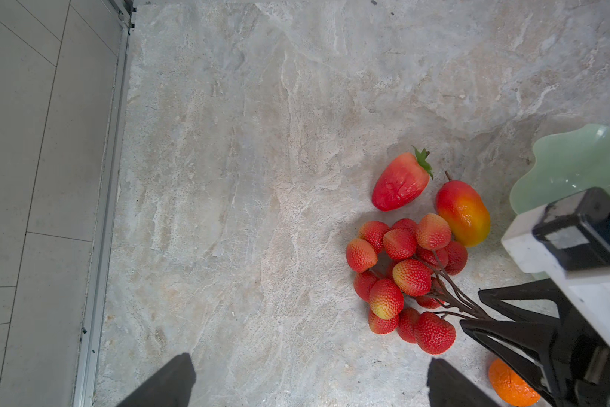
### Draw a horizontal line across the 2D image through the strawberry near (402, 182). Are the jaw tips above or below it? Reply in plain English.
In the 2D image, the jaw tips are below the strawberry near (402, 182).

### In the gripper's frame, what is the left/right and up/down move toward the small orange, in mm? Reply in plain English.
226 millimeters to the right and 210 millimeters down to line up with the small orange.

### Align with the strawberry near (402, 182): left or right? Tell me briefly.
Right, I think.

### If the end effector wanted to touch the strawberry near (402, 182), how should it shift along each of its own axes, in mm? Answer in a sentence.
In the gripper's own frame, the offset from the fingertips to the strawberry near (402, 182) is 108 millimeters to the right, 22 millimeters down and 233 millimeters forward.

